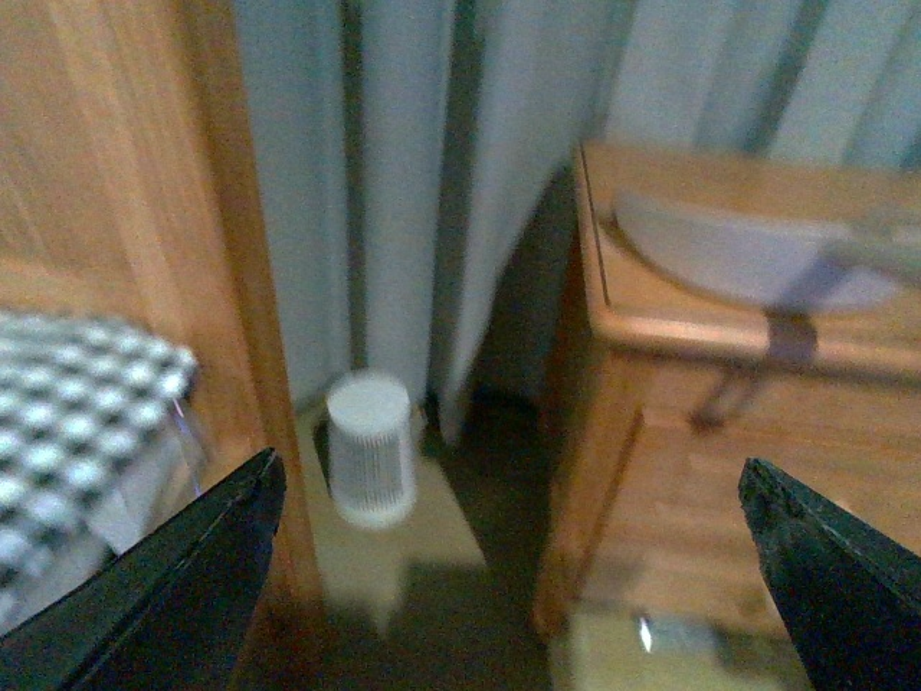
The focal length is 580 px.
Question: Estimate depth: the wooden post seen at <218, 244>. Report lengths in mm.
Answer: 301

Question: How far must I push the gripper forward so the fingertips line up with the nightstand seen at <677, 490>? Report lengths in mm.
Answer: 273

Question: Let me know the depth of the black-and-white checked cloth seen at <74, 418>. Report lengths in mm.
Answer: 286

Question: How much higher or lower than the tool line is the nightstand seen at <677, 490>, as seen by the wrist camera? Report lengths in mm.
Answer: down by 262

Question: How far do I need to slide sideways to line up with the nightstand seen at <677, 490>? Report lengths in mm.
Answer: right by 170

